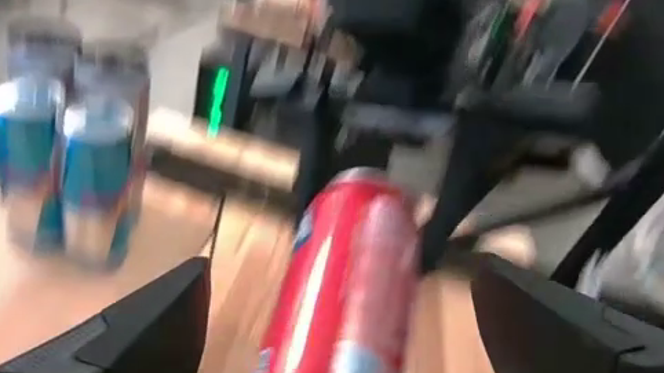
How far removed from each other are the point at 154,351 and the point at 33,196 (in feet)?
1.05

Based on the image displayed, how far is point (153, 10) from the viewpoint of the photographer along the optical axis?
383.7 centimetres

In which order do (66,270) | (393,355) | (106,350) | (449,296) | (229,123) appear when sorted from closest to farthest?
(106,350) → (393,355) → (66,270) → (449,296) → (229,123)

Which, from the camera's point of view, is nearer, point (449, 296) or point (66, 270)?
point (66, 270)

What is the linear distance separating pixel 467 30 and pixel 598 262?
22.31 inches

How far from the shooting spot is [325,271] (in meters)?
0.19

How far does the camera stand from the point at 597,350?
0.225ft

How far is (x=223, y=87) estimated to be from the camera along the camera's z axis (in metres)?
2.12

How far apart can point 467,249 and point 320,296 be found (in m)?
0.63

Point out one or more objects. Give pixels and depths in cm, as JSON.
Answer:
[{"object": "can", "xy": [342, 300], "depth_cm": 18.1}]

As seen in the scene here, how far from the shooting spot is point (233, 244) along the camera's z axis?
0.65 m

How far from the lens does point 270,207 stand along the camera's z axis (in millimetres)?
734

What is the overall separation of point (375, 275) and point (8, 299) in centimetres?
29.3

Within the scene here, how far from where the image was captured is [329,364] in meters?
0.16

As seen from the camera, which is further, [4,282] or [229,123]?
[229,123]

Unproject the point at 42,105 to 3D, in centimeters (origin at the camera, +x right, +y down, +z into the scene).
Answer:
(-20.5, -5.8, 29.9)

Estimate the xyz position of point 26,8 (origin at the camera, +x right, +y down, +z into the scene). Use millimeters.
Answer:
(-2285, -1333, 3178)

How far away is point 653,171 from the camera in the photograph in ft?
1.99
